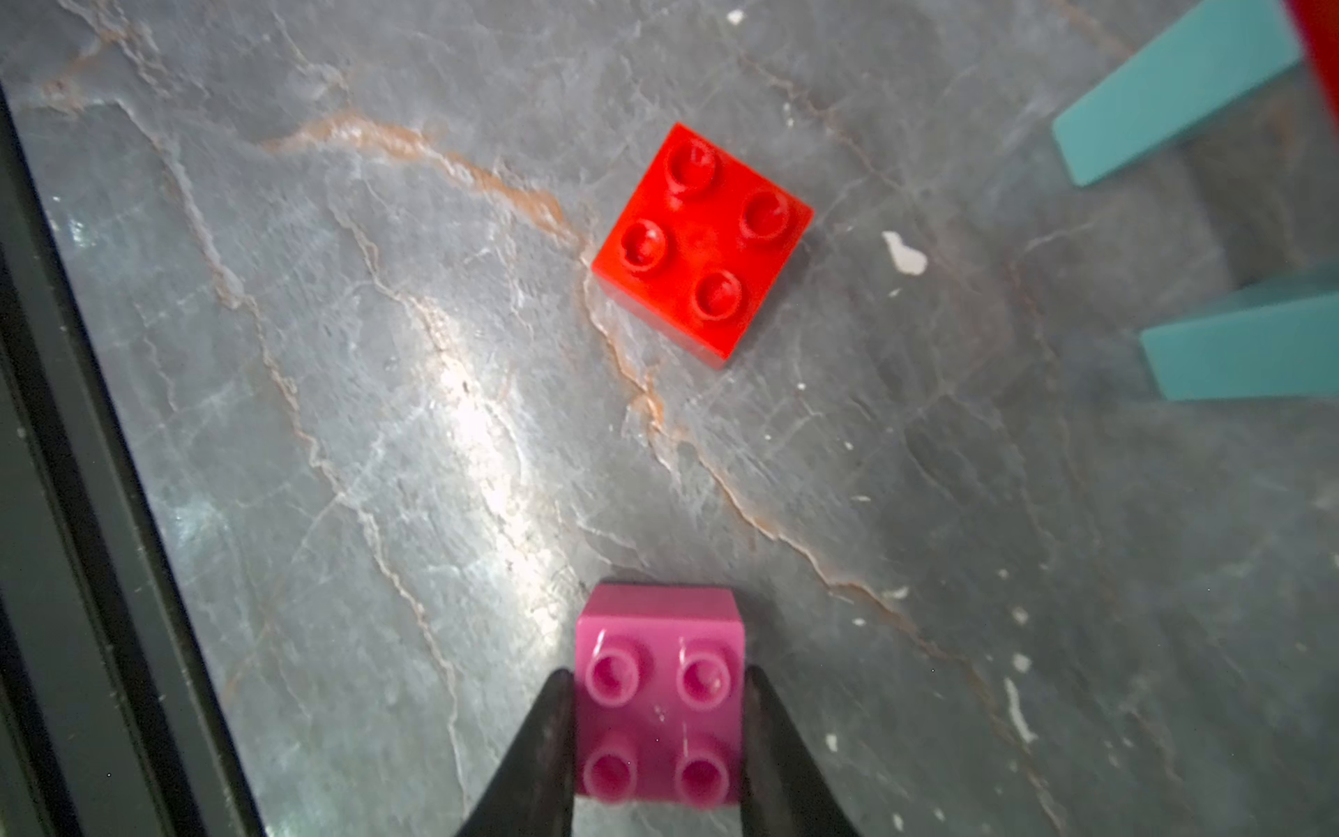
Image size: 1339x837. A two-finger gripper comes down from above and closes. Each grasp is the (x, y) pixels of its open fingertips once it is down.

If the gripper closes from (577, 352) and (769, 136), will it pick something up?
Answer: Yes

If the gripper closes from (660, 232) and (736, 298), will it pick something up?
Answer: No

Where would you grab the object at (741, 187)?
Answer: [[596, 195], [803, 336]]

